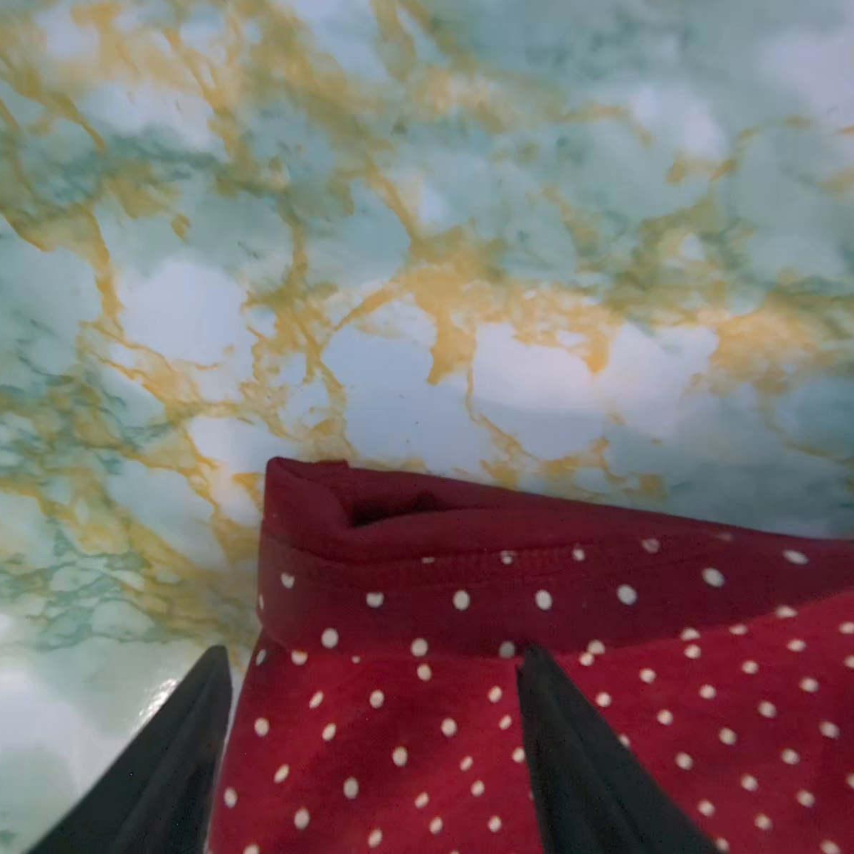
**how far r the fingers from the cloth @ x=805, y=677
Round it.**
5 inches

